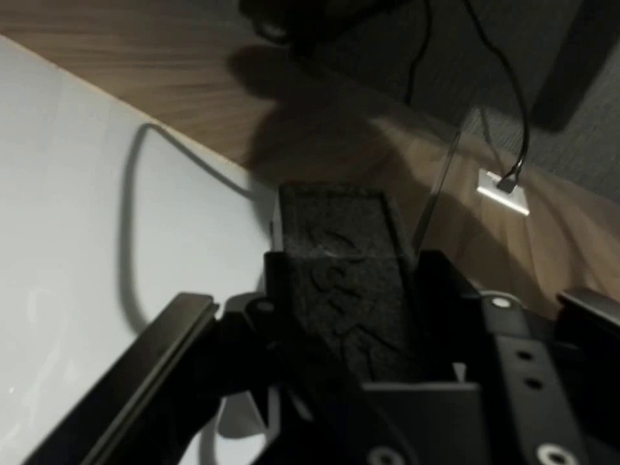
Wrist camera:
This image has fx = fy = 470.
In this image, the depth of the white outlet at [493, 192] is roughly 29.4 in.
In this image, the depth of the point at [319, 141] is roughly 25.6 in.
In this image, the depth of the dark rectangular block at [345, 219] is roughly 6.9 in.
